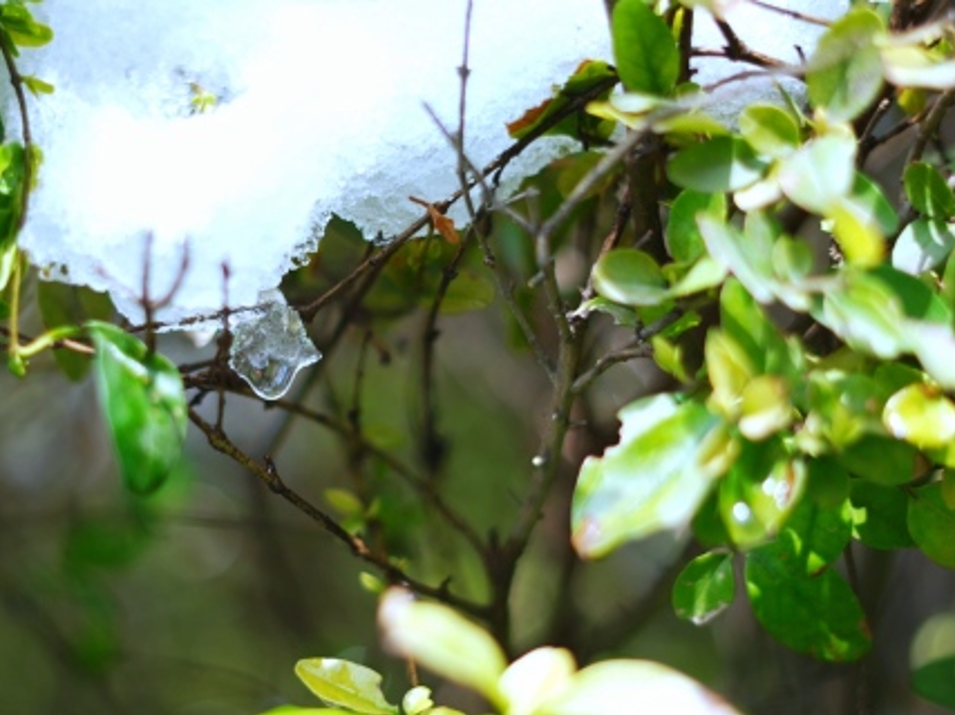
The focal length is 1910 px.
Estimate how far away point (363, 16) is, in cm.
26.1
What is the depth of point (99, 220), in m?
0.259
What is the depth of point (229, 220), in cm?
25.8
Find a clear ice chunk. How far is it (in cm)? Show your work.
Location: (271, 347)
Edge pixels: (267, 398), (276, 291)
Apparent size = √((276 − 267)² + (398 − 291)²) = 107 px
Physical size ≈ 1.5 cm
Depth = focal length × physical size / apparent size = 1910 × 1.5 / 107 = 26.8 cm
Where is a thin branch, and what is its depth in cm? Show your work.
Location: (325, 519)
Edge pixels: (188, 416), (481, 615)
Apparent size = √((481 − 188)² + (615 − 416)²) = 354 px
Physical size ≈ 4.9 cm
Depth = focal length × physical size / apparent size = 1910 × 4.9 / 354 = 26.4 cm
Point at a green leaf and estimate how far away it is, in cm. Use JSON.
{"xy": [645, 704], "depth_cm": 19.5}
